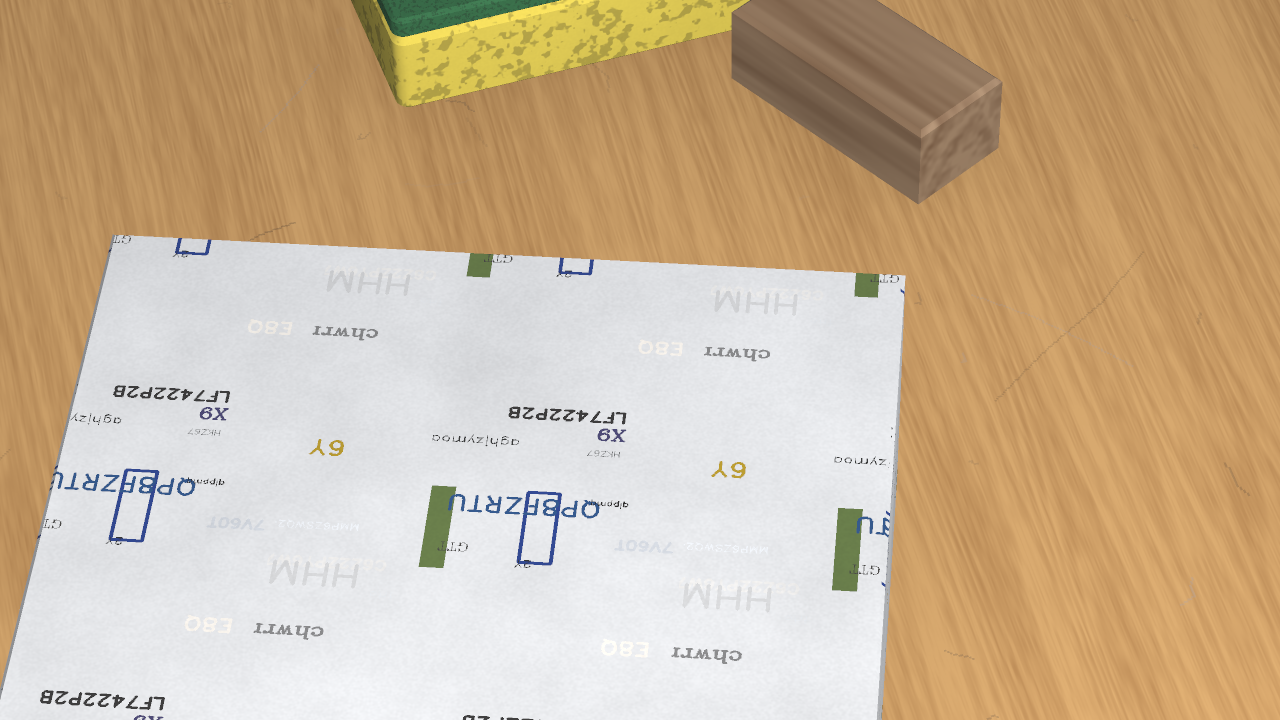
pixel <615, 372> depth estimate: 35.4 inches
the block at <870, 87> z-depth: 40.2 inches
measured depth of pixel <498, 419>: 35.0 inches
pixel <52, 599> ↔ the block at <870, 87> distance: 10.3 inches
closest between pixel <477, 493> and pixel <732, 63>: Pixel <477, 493>
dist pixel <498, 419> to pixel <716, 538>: 2.2 inches
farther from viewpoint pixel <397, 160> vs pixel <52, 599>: Pixel <397, 160>
